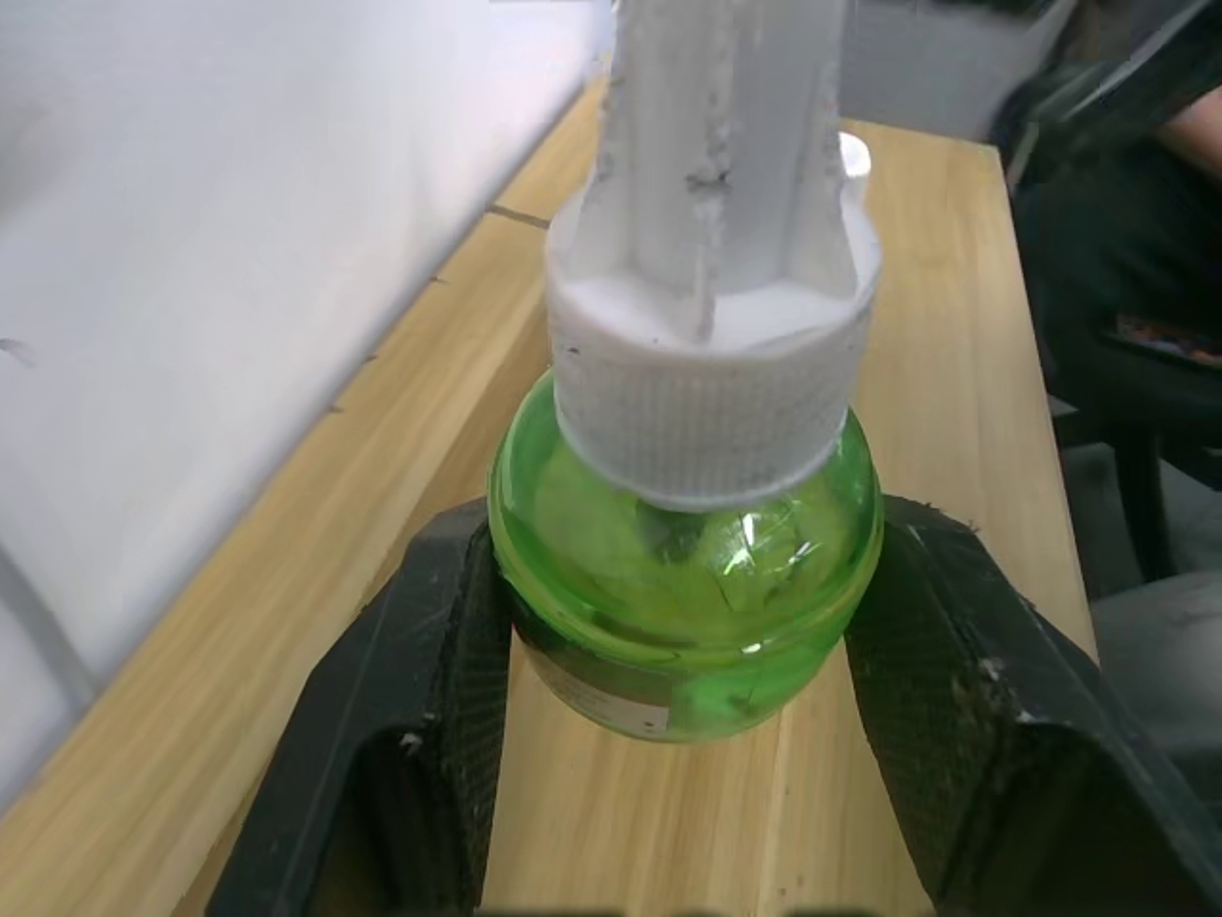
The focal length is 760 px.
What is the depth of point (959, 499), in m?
0.278
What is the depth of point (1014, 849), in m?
0.061
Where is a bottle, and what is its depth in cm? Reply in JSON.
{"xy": [684, 501], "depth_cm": 6.2}
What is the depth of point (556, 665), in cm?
7.6
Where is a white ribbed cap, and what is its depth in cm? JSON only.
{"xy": [673, 287], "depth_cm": 5.6}
